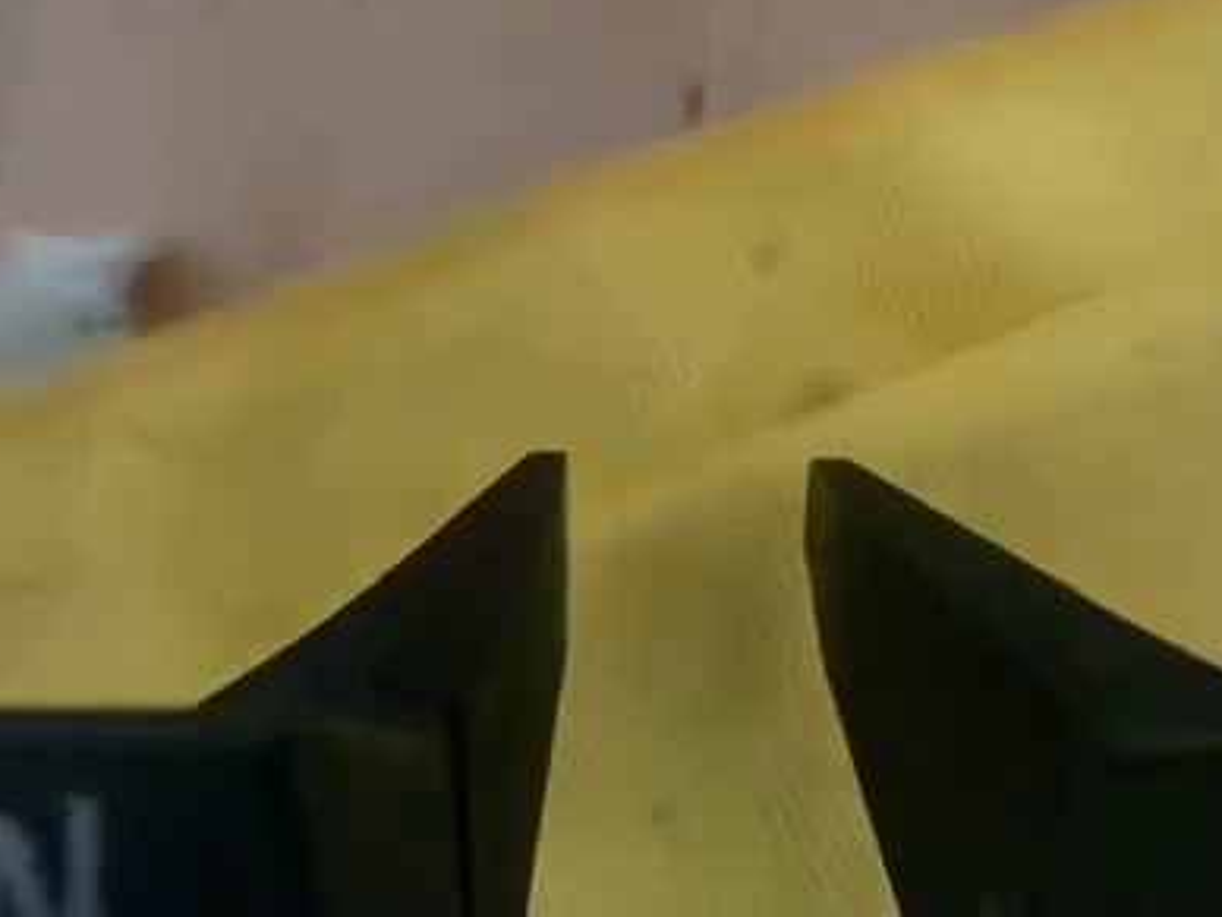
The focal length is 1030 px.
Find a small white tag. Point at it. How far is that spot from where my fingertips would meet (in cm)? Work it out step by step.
Where the fingertips would meet: at (707, 526), depth ≈ 10.9 cm
Small white tag: at (61, 297), depth ≈ 14.0 cm
Forward = object depth - fingertip depth = 14.0 - 10.9 = 3.1 cm
Right of the fingertips ≈ -8.5 cm
Down from the fingertips ≈ -2.6 cm
Straight-line distance = sqrt(forward^2 + right^2 + down^2) = sqrt(3.1^2 + (-8.5)^2 + (-2.6)^2) = 9.4 cm
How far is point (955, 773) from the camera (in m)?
0.07
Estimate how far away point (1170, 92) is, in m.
0.14
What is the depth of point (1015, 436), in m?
0.13
